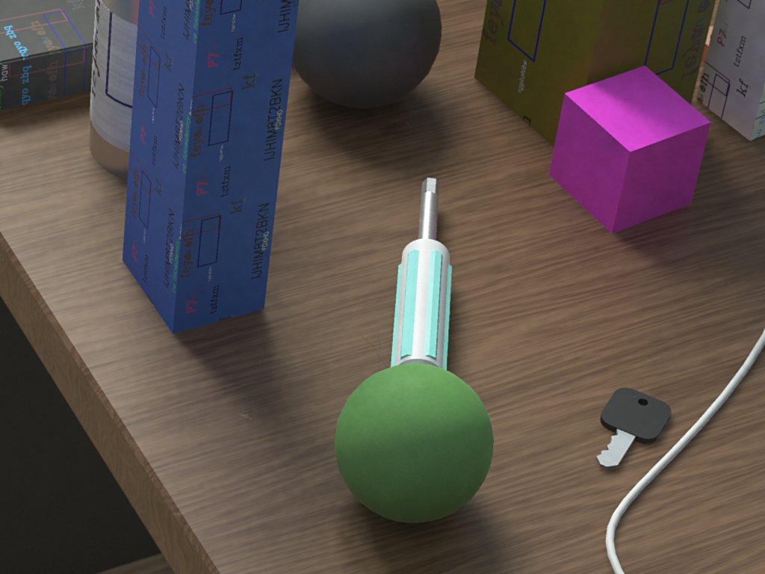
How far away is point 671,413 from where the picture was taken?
1.016 m

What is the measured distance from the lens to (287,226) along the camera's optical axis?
1.075 m

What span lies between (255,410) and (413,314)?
72 millimetres

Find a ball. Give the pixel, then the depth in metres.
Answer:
(414,443), 0.919 metres

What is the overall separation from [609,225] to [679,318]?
57 millimetres

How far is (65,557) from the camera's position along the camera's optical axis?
1958mm

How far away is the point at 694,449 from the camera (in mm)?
1003

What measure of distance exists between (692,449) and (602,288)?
0.094 m

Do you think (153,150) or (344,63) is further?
(344,63)

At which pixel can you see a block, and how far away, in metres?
(628, 149), 1.068 metres

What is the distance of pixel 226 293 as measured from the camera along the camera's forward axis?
1017mm

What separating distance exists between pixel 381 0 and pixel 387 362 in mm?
165

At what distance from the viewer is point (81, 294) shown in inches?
40.53

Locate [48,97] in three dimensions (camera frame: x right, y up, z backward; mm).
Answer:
(-140, 80, -1118)

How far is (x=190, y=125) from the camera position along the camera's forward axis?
0.951m

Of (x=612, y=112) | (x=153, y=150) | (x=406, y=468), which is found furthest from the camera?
(x=612, y=112)

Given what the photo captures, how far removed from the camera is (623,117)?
3.554 ft

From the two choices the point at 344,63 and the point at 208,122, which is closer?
the point at 208,122

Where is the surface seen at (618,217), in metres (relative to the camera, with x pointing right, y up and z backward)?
(0.097, 0.029, -1.090)
